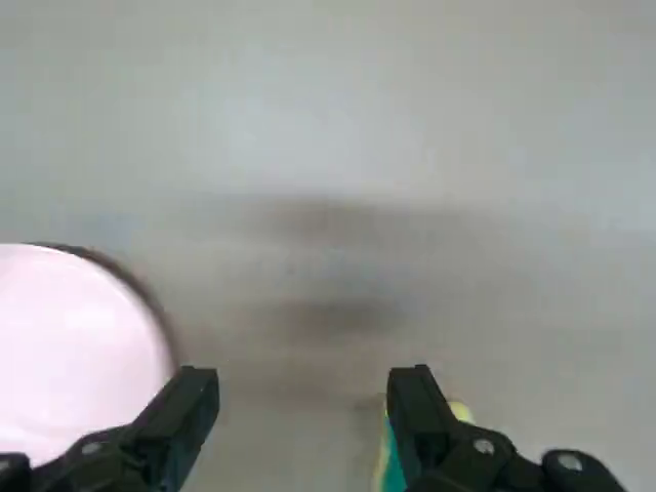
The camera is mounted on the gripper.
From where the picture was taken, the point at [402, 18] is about 28 centimetres away.
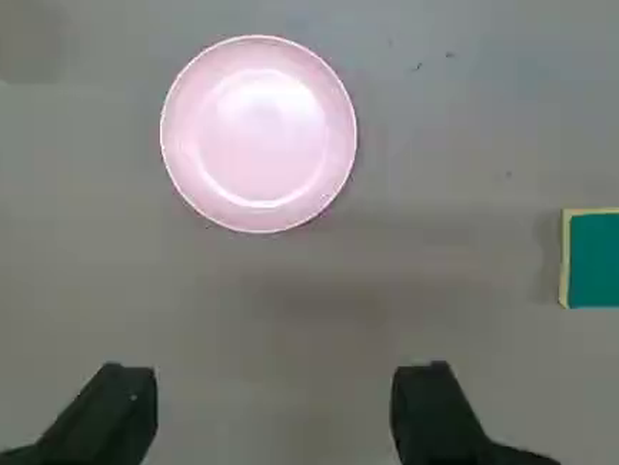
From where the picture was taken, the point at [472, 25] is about 54 centimetres away.
